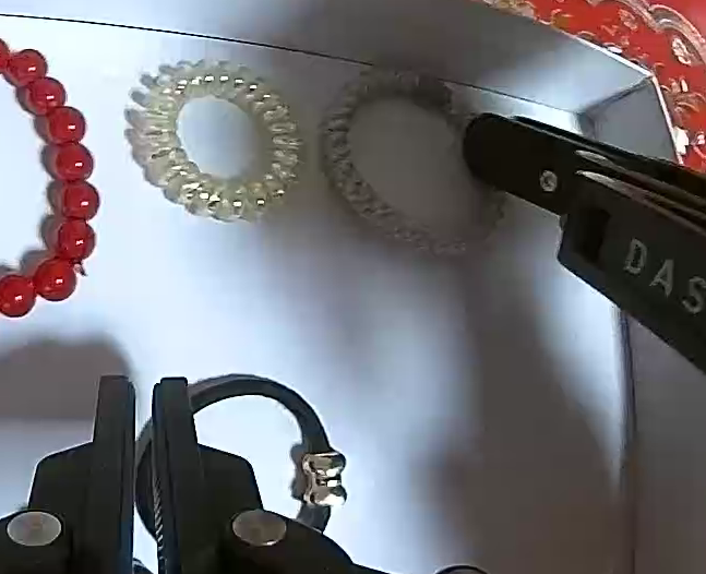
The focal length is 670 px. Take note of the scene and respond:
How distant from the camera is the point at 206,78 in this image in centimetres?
15.8

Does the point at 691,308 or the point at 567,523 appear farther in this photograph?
the point at 567,523

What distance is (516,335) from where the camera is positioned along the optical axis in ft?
0.64

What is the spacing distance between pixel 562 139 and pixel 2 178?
13.5 cm

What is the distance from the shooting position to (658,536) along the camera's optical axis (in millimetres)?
200

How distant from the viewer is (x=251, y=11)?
0.528 feet

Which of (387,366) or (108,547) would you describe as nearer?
(108,547)

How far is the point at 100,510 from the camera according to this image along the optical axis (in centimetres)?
7.8

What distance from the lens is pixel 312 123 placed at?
0.18 metres

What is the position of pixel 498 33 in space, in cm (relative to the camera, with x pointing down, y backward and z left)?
(-7.2, -18.7, -4.7)

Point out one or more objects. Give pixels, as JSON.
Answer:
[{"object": "black hair tie", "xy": [261, 439]}]

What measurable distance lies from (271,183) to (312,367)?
46 millimetres

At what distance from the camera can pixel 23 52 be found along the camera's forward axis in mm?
135

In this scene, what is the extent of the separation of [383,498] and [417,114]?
10.7 centimetres

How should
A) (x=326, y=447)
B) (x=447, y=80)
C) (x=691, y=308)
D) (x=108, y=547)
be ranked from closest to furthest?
(x=108, y=547), (x=691, y=308), (x=326, y=447), (x=447, y=80)

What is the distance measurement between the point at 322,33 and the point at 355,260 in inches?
2.44

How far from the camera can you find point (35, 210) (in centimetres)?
13.5

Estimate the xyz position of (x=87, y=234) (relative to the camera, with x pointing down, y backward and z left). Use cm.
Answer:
(-1.1, -13.6, 5.7)
